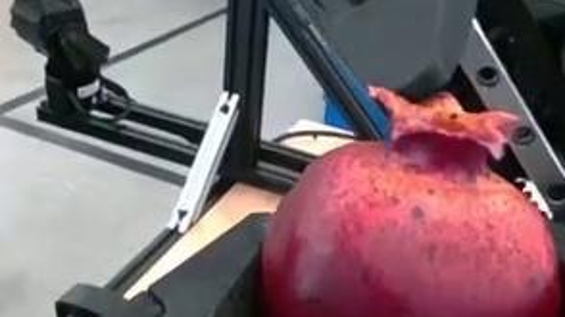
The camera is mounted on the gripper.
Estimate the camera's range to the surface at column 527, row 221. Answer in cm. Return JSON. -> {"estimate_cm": 8.0}
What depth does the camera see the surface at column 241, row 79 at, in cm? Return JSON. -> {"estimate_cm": 64.7}
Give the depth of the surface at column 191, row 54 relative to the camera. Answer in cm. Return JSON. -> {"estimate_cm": 314.9}
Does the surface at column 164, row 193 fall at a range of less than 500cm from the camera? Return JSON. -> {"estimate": true}
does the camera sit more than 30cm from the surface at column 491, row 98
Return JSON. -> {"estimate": false}
